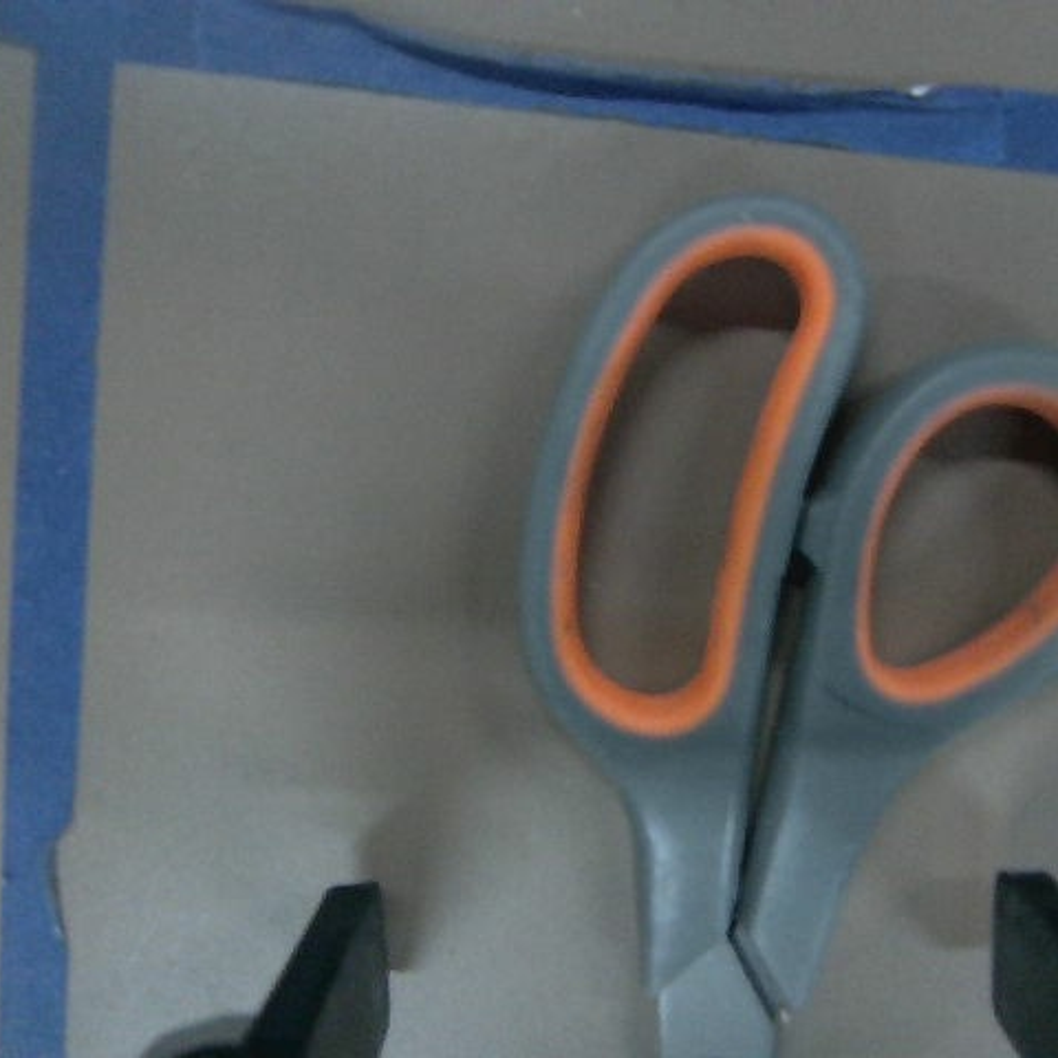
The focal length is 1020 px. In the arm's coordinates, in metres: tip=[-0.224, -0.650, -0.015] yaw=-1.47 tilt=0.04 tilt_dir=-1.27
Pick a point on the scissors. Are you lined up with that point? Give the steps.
Scissors: at (741, 865)
Where the gripper would land: (682, 901)
Gap right in the picture: about 0.006 m
Gap up in the picture: about 0.014 m
Picture right, in the arm's axes = (cos(yaw), sin(yaw)) = (cos(-1.47), sin(-1.47)) = (0.101, -0.995)
Picture up, in the arm's axes = (-sin(yaw), cos(yaw)) = (0.995, 0.101)
Move = gap right * picture right + gap up * picture up = 0.006 * (0.101, -0.995) + 0.014 * (0.995, 0.101) = (0.015, -0.005) m
Target = tip + move = (-0.224, -0.650) + (0.015, -0.005) = (-0.209, -0.655) m
Distance to move = sqrt(0.015^2 + (-0.005)^2) = 0.016 m
Lined up (within 0.02 m)? 0.016 < 0.02, so yes
